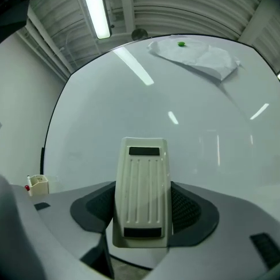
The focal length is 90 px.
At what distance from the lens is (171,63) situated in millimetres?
192

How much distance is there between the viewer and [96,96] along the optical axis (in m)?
0.264

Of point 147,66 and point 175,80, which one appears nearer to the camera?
point 175,80

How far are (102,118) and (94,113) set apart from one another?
0.152ft

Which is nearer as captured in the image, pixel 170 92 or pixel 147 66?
pixel 170 92

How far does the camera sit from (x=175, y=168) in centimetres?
14.2

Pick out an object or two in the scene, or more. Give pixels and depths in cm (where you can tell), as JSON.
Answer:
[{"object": "eraser", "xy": [142, 184], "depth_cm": 7.8}, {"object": "small green magnet", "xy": [181, 44]}]

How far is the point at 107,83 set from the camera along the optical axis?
25.9cm

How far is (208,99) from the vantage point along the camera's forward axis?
0.470 feet

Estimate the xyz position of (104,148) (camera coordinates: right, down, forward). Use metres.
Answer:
(-0.087, 0.020, 0.202)

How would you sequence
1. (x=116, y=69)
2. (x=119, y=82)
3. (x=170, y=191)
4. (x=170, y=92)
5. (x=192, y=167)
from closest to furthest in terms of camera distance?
(x=170, y=191) < (x=192, y=167) < (x=170, y=92) < (x=119, y=82) < (x=116, y=69)

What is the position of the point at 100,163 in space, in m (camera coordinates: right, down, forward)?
(-0.097, 0.057, 0.198)

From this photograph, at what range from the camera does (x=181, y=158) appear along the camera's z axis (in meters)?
0.142

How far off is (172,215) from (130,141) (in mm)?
89

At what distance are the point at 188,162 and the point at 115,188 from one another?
0.405 feet

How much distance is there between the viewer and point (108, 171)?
18.5cm

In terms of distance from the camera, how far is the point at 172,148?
0.151 metres

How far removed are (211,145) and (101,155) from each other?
9.31 inches
